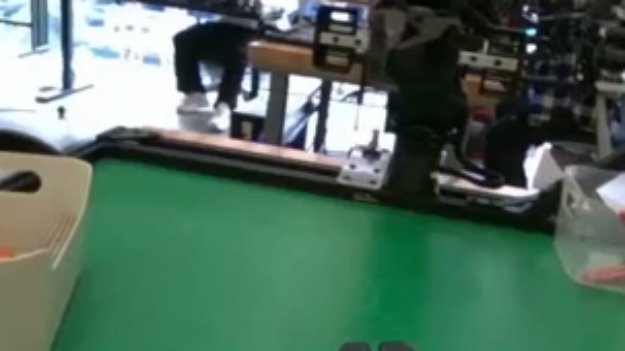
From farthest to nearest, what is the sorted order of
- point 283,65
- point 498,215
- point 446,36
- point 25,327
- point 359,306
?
point 283,65
point 498,215
point 446,36
point 359,306
point 25,327

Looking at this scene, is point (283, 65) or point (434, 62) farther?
point (283, 65)

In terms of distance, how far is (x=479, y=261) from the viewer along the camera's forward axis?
24.68 inches

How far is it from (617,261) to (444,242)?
0.160 metres

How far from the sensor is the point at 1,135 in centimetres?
67.7

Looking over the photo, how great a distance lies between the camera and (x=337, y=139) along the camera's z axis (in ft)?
10.494

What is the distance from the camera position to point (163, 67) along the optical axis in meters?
4.450

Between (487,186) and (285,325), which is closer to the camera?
(285,325)

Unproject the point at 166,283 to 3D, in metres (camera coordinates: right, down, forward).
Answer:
(-0.112, 0.083, 0.507)

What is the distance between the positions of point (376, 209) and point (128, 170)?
0.280 meters

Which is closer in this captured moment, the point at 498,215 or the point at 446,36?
the point at 446,36

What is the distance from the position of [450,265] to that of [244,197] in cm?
23.5

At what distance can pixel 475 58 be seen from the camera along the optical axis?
605 millimetres

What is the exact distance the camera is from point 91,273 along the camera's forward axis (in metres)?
0.507

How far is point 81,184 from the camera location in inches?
20.06

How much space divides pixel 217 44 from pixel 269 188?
308.2 centimetres

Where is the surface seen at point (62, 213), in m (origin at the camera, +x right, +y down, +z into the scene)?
(-0.190, 0.030, 0.509)

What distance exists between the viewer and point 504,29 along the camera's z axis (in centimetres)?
58.3

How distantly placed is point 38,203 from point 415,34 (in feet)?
1.088

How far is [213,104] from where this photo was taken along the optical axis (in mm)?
3748

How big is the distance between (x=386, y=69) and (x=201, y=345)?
282 millimetres

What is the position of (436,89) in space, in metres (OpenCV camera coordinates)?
(0.128, -0.087, 0.710)

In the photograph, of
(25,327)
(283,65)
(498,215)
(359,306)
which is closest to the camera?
(25,327)
